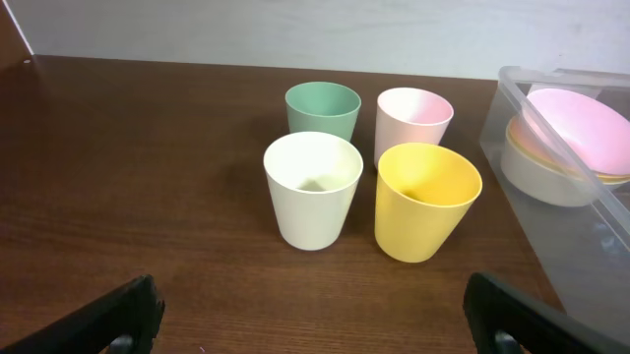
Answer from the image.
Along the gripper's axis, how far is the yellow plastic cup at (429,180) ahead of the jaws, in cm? 18.6 centimeters
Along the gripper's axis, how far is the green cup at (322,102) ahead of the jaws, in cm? 29.7 centimeters
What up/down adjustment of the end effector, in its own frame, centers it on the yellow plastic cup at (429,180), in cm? down by 5.6 centimeters
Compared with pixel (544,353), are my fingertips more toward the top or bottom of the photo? top
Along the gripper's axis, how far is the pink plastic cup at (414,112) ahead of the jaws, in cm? 28.6 centimeters
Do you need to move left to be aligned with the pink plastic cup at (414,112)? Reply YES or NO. NO
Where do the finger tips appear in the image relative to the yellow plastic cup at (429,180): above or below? below
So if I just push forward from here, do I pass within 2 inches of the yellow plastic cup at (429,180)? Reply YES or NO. NO
